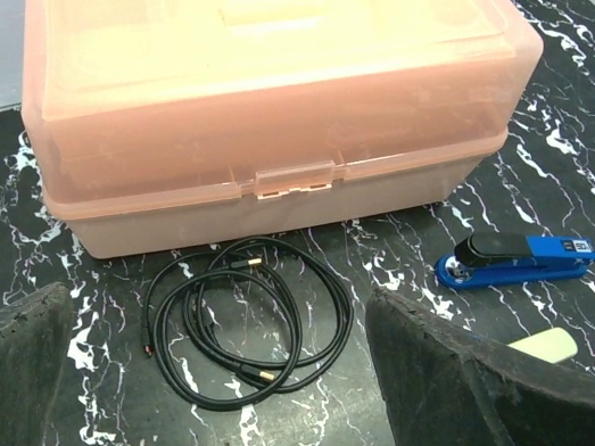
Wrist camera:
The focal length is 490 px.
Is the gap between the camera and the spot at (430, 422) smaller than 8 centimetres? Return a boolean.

false

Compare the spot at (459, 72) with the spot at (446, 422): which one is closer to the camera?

the spot at (446, 422)

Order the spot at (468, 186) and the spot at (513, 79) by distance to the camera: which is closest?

the spot at (513, 79)

